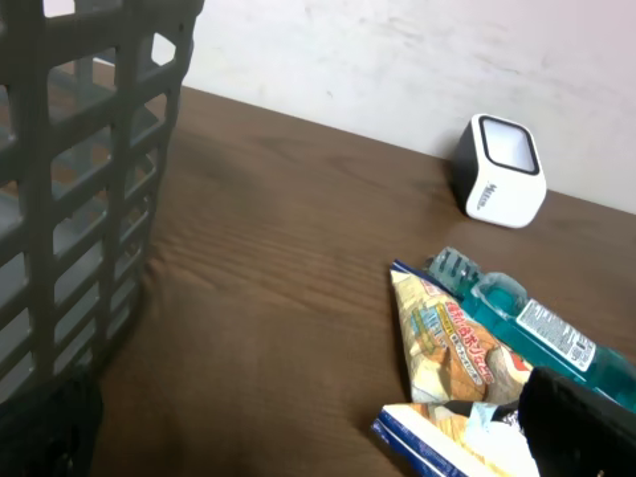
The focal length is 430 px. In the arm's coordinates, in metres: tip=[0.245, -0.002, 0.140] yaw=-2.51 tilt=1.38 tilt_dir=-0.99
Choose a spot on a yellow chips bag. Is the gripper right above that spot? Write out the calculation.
Yellow chips bag: pixel (451, 351)
Spot straight below the gripper: below the picture
Offset right in the picture ≈ 0.127 m
Offset up in the picture ≈ 0.119 m
Picture right, in the arm's axes = (cos(yaw), sin(yaw)) = (cos(-2.51), sin(-2.51)) = (-0.807, -0.590)
Picture up, in the arm's axes = (-sin(yaw), cos(yaw)) = (0.590, -0.807)
Move = offset right · picture right + offset up · picture up = 0.127 · (-0.807, -0.590) + 0.119 · (0.590, -0.807) = (-0.032, -0.171) m
Goal = tip + move = (0.245, -0.002) + (-0.032, -0.171) = (0.213, -0.173) m
Length of the move = √((-0.032)² + (-0.171)²) = 0.174 m
Lined up (within 0.02 m)? 0.174 ≥ 0.02, so no
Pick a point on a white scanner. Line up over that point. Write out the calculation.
White scanner: pixel (504, 168)
Spot straight below the gripper: below the picture
Offset right in the picture ≈ 0.246 m
Offset up in the picture ≈ 0.368 m
Picture right, in the arm's axes = (cos(yaw), sin(yaw)) = (cos(-2.51), sin(-2.51)) = (-0.807, -0.590)
Picture up, in the arm's axes = (-sin(yaw), cos(yaw)) = (0.590, -0.807)
Move = offset right · picture right + offset up · picture up = 0.246 · (-0.807, -0.590) + 0.368 · (0.590, -0.807) = (0.019, -0.442) m
Goal = tip + move = (0.245, -0.002) + (0.019, -0.442) = (0.264, -0.444) m
Length of the move = √(0.019² + (-0.442)²) = 0.442 m
Lined up before the move (within 0.02 m)? 0.442 ≥ 0.02, so no
